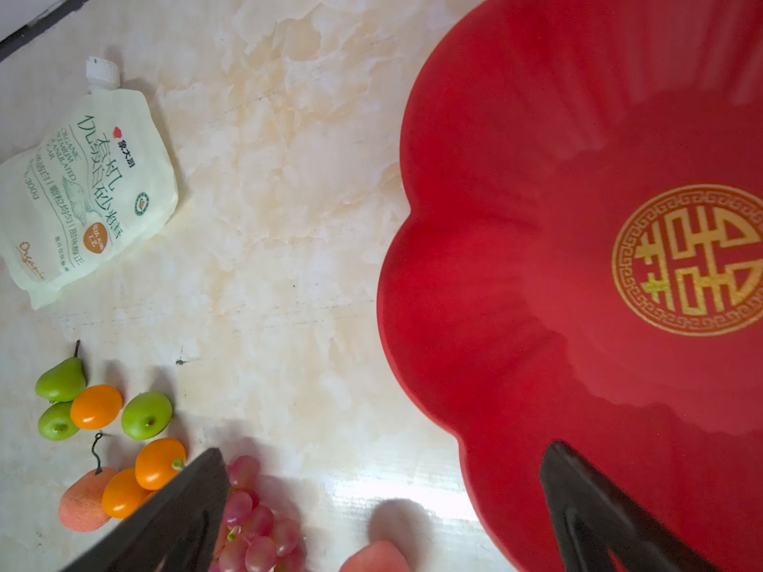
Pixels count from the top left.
<question>For a time-of-flight sensor at the lens, would the white pouch or the gold emblem return its echo earlier? Answer the white pouch or the gold emblem.</question>
<answer>the gold emblem</answer>
<question>Which side of the gold emblem is its far side from the gripper, left or right, as the camera sees it?</question>
<answer>right</answer>
<question>If the gold emblem were turned to face the white pouch, would it be facing to the left or right in the photo?</question>
<answer>left</answer>
<question>In the OpenGL convention, where the camera looks down the negative z axis, which object has the more negative z value, the gold emblem or the white pouch?</question>
<answer>the white pouch</answer>
